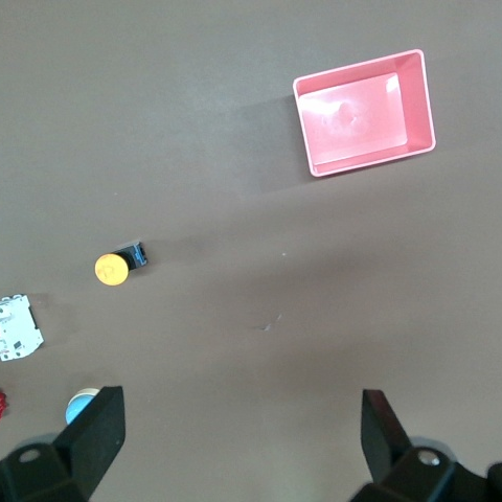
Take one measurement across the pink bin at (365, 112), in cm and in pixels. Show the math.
True size ≈ 15.1 cm
Edge pixels: (303, 128), (428, 99)
Apparent size = √((428 - 303)² + (128 - 99)²) = 128 px
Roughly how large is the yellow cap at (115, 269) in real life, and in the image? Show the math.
True size ≈ 3.7 cm
Edge pixels: (95, 269), (128, 269)
Apparent size = 128 - 95 = 33 px
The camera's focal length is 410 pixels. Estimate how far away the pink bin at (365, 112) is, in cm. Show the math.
Depth = focal length × true size / apparent size = 410 × 15.1 / 128 = 48.4 cm
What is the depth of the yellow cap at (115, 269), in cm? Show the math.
Depth = focal length × true size / apparent size = 410 × 3.7 / 33 = 46.0 cm
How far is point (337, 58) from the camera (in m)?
0.49
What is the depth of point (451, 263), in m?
0.56
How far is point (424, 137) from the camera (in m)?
0.47
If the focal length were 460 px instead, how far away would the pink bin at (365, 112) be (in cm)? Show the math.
Depth = focal length × true size / apparent size = 460 × 15.1 / 128 = 54.3 cm
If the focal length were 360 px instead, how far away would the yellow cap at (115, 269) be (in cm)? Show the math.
Depth = focal length × true size / apparent size = 360 × 3.7 / 33 = 40.4 cm
